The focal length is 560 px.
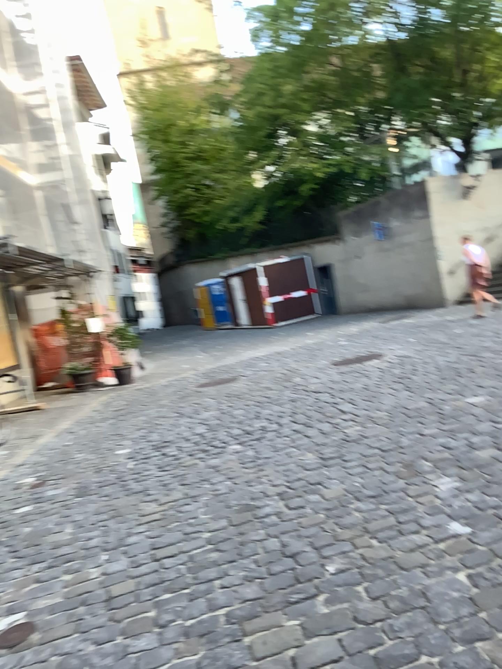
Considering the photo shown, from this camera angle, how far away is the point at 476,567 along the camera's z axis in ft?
7.25

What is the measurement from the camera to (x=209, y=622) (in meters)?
2.26

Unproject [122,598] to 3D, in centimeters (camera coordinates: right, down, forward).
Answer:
(-60, 127, 261)

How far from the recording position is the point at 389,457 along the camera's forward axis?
11.8 feet

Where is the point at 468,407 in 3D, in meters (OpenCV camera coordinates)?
(1.67, 0.62, 4.24)

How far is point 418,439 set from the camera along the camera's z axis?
383cm

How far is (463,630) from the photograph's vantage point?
1.88 meters

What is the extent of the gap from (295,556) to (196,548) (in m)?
0.60

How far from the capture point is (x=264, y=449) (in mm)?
4383

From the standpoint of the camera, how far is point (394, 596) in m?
2.15

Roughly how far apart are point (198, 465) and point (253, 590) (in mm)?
1966

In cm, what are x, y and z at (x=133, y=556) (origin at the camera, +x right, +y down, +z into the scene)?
(-63, 124, 301)

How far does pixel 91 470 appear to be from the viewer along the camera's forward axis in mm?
4832

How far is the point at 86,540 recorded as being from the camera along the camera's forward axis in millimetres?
3357

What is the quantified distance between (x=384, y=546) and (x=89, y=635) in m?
1.35
